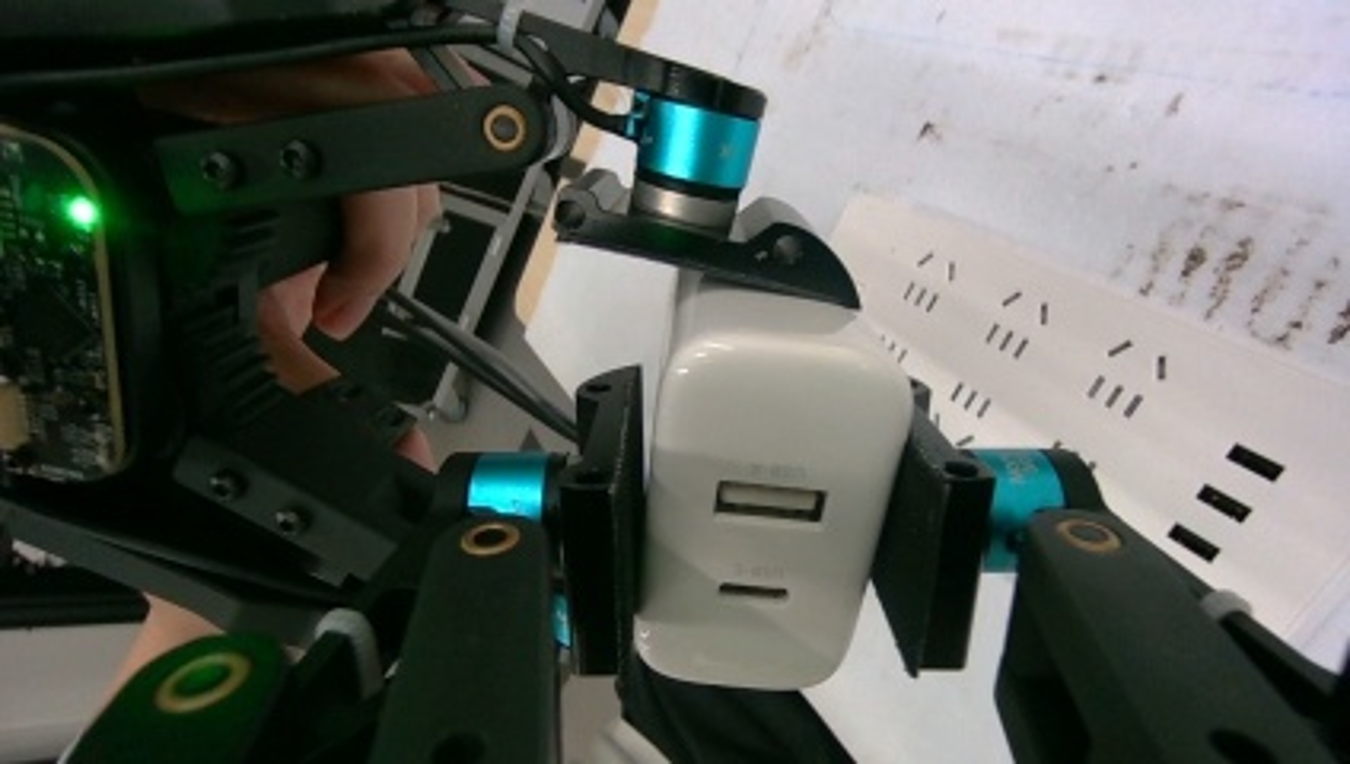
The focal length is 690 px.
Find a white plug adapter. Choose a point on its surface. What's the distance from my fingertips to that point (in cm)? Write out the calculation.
Where the fingertips would meet: at (728, 421), depth: about 11.2 cm
White plug adapter: at (784, 399), depth: about 8.2 cm
Forward = object depth - fingertip depth = 8.2 - 11.2 = -3.0 cm
Right of the fingertips: about 0.4 cm
Down from the fingertips: about -0.4 cm
Total distance = sqrt(forward^2 + right^2 + down^2) = sqrt((-3.0)^2 + 0.4^2 + (-0.4)^2) = 3.1 cm
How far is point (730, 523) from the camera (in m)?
0.087
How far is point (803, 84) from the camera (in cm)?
39.6
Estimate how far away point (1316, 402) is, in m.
0.184
